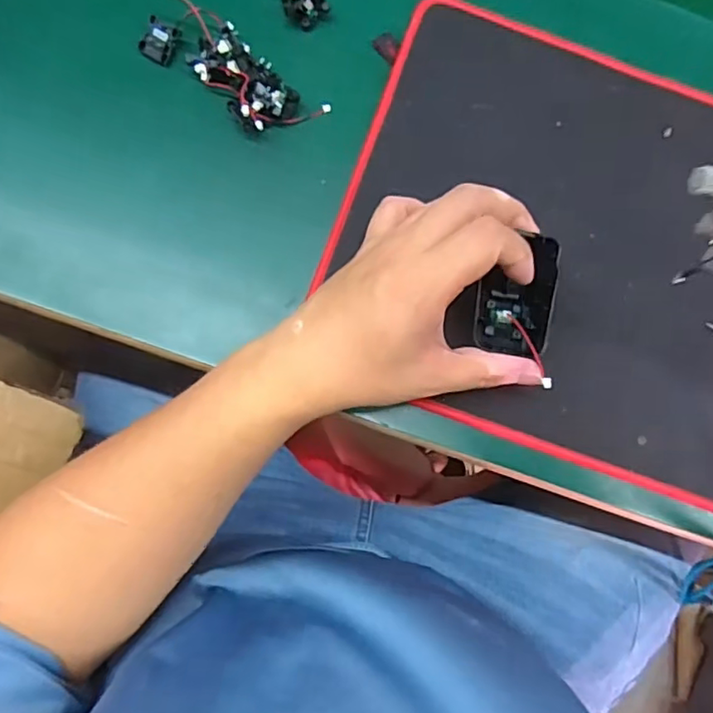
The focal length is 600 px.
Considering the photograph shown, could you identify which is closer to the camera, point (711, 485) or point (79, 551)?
point (79, 551)

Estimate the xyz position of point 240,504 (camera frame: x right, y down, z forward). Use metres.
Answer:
(-0.101, 0.130, 0.533)

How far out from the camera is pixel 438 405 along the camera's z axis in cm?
36.2

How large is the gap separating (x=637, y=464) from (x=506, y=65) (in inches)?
10.78

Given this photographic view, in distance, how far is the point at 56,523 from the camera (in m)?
0.317

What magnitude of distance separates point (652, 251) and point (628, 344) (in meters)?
0.063

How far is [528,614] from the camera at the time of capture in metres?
0.472

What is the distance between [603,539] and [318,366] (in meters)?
0.339

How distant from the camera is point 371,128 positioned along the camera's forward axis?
38.9 cm

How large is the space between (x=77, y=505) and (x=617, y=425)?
31.8cm

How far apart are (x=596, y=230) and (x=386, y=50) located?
0.182 meters

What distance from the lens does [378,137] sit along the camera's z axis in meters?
0.390

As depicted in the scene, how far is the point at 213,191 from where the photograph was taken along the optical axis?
384mm

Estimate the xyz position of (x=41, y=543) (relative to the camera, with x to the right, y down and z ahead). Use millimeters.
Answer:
(-161, 96, 315)

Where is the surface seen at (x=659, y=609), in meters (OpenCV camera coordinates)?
(0.247, 0.206, 0.488)

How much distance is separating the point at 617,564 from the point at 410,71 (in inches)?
16.28

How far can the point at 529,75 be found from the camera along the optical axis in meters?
0.397

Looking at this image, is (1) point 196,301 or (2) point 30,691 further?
(1) point 196,301

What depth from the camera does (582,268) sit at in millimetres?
389

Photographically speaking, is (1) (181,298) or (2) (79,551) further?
(1) (181,298)

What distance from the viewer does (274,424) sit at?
0.322 m

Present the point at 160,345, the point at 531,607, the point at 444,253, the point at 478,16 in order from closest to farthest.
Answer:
the point at 444,253
the point at 160,345
the point at 478,16
the point at 531,607

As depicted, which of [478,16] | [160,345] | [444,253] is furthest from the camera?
[478,16]
